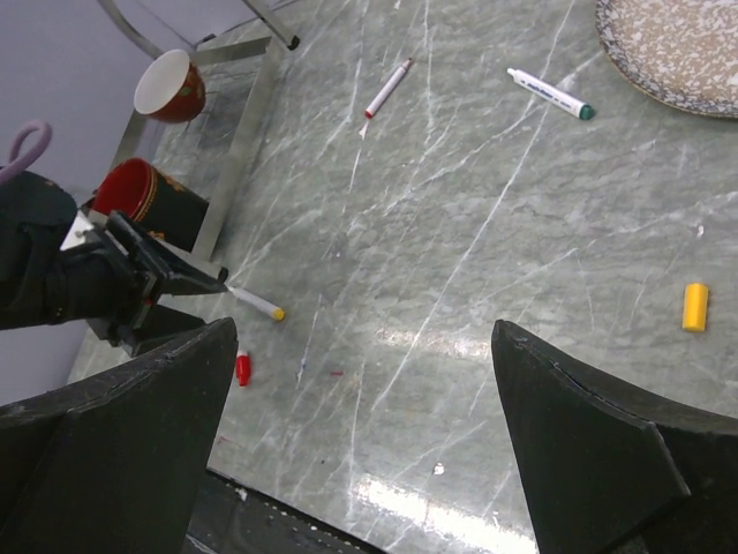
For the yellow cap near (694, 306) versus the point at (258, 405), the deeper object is the point at (258, 405).
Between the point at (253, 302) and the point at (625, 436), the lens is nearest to the point at (625, 436).
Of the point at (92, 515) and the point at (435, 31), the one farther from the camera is the point at (435, 31).
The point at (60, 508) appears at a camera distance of 6.9 cm.
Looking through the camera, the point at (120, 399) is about 8.4 cm away.
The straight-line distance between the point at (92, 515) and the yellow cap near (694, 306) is 34.1 cm.
